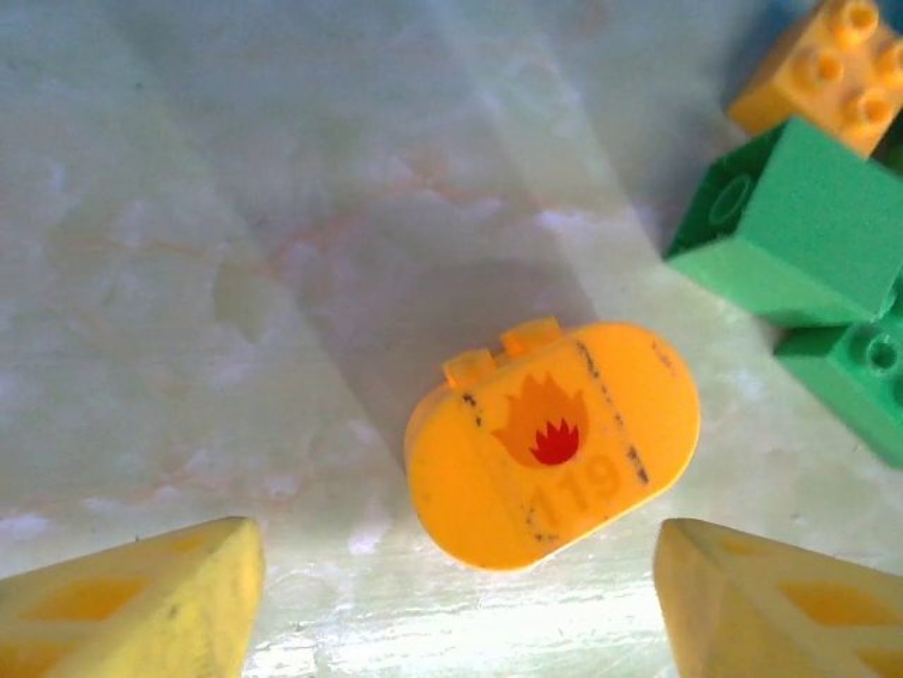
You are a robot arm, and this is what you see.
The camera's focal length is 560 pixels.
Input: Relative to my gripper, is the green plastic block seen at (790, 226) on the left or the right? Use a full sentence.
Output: The green plastic block seen at (790, 226) is positioned to the gripper's right.
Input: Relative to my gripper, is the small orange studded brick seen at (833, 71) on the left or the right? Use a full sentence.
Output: The small orange studded brick seen at (833, 71) is positioned to the gripper's right.
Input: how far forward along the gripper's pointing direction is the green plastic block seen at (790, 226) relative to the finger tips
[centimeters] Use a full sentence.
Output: The along-axis distance from the fingertips to the green plastic block seen at (790, 226) works out to 4.9cm.
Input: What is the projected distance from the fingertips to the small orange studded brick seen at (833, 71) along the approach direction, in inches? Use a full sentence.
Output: To be level with the small orange studded brick seen at (833, 71), the gripper must still advance 3.2in.
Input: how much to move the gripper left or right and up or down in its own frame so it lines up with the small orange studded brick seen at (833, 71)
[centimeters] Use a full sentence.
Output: The in-plane displacement from the gripper axis to the small orange studded brick seen at (833, 71) amounts to 9.0cm right and 6.4cm up.
